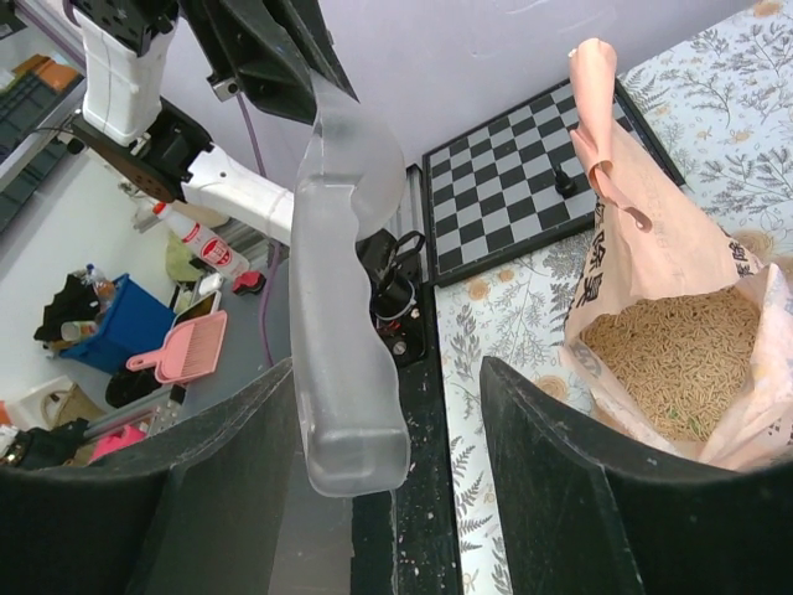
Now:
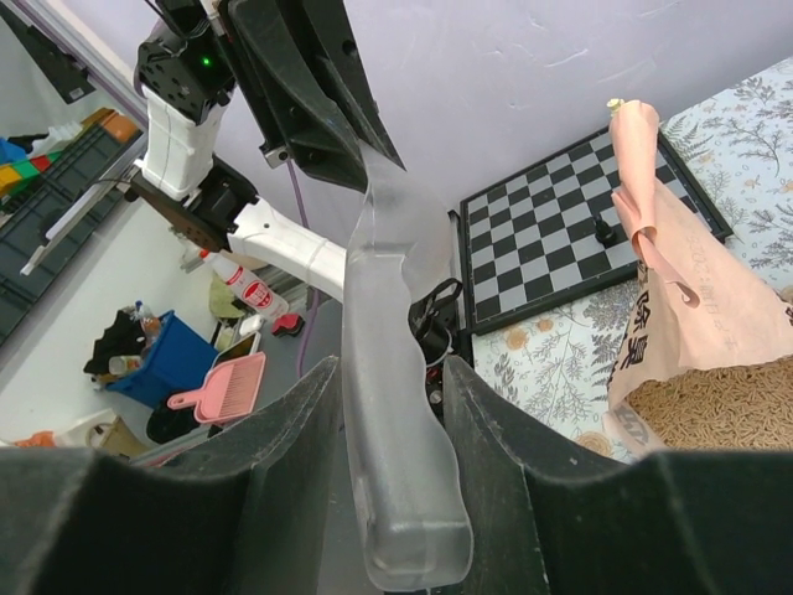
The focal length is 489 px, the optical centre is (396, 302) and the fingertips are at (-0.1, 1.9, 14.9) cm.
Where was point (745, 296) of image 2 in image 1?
[693, 231]
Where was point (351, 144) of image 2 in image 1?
[301, 73]
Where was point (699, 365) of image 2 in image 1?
[649, 294]
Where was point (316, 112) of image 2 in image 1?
[264, 38]
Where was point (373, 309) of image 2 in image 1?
[320, 237]
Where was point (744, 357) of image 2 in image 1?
[690, 287]
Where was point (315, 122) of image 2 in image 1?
[264, 50]
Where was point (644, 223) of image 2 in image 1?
[601, 158]
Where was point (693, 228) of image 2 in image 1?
[646, 166]
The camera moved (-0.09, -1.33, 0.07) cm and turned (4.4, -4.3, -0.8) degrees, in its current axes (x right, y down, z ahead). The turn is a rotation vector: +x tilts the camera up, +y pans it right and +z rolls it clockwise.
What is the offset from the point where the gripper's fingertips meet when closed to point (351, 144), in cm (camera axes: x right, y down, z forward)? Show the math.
Same point in image 1: (301, 73)
Lens distortion: small
With the camera's turn undone = (301, 73) rotated by (-4.4, 4.3, 0.8) degrees = (344, 119)
Disparity in y = 119 - 144 = -25 px
Pixels from centre = 119 - 302 = -183 px
Depth = (focal length · move down - pixels from centre · move ahead) / disparity = (489 · (-1.33) - (-183) · 0.07) / (-25) = (-650.37 - (-12.81)) / (-25) = -637.56 / (-25) = 25.5 cm
Right of the camera = (x - centre x) · depth / focal length = (351 - 396) · 25.5 / 489 = -2.3 cm
Down from the camera = (y - centre y) · depth / focal length = (144 - 302) · 25.5 / 489 = -8.2 cm
From the fingertips = (right, down, depth) - fingertips = (-2.3, -8.2, 25.5) - (-0.1, 1.9, 14.9) = (-2.2, -10.1, 10.6) cm
Between the fingers? no
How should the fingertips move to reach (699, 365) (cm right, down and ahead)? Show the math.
Same point in image 1: (649, 294)
Lens distortion: small
With the camera's turn undone = (649, 294) rotated by (-4.4, 4.3, 0.8) degrees = (698, 336)
Disparity in y = 336 - 365 = -29 px
Pixels from centre = 336 - 302 = 34 px
Depth = (focal length · move down - pixels from centre · move ahead) / disparity = (489 · (-1.33) - 34 · 0.07) / (-29) = (-650.37 - 2.38) / (-29) = -652.75 / (-29) = 22.5 cm
Right of the camera ≈ 14.1 cm
Down from the camera ≈ 2.9 cm
From the fingertips = (right, down, depth) - fingertips = (14.1, 2.9, 22.5) - (-0.1, 1.9, 14.9) = (14.2, 1.0, 7.6) cm
Between the fingers? no
